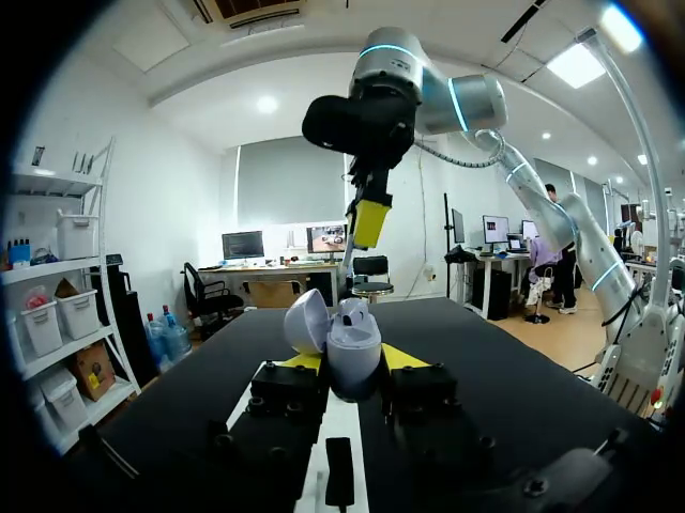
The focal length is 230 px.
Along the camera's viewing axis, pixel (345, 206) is 2.8m out.
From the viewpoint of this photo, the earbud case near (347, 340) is 0.1m away.
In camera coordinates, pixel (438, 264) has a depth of 2.9m.
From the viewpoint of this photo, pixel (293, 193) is 2.8m away.
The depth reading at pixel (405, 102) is 0.2m.
